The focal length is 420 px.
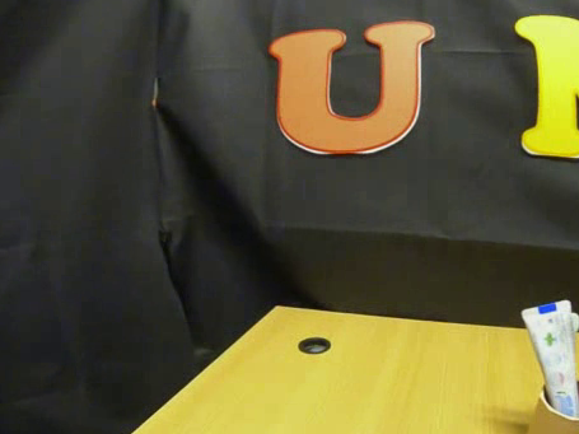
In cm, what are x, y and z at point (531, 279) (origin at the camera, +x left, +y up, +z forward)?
(-38.8, -10.0, 56.8)

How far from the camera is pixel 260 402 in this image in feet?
1.514

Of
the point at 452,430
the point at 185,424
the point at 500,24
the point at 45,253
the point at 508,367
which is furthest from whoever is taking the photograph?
the point at 45,253

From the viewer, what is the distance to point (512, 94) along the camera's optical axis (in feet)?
1.847

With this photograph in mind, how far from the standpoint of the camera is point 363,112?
0.666 m

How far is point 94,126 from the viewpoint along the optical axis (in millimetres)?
688

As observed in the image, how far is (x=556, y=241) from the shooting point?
0.545m

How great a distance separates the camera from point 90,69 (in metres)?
0.659

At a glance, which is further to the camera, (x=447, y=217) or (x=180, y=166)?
(x=180, y=166)

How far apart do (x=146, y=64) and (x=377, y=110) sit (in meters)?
0.473

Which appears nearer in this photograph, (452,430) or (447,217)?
(452,430)

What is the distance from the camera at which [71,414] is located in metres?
0.649

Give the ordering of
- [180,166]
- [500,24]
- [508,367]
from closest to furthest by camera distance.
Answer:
[508,367], [500,24], [180,166]

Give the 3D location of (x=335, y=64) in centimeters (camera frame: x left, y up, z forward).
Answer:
(-6.7, 31.2, 67.9)

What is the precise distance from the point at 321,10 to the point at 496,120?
0.391 meters

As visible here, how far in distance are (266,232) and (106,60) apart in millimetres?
506

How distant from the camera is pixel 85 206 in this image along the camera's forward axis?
690 millimetres

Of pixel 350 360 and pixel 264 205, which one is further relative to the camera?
pixel 264 205

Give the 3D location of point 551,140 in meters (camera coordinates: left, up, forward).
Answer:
(-0.396, 0.161, 0.540)

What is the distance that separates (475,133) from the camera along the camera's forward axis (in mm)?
594

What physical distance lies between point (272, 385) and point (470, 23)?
28.22 inches

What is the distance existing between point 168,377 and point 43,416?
31.3 centimetres

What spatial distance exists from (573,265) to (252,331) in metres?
0.556
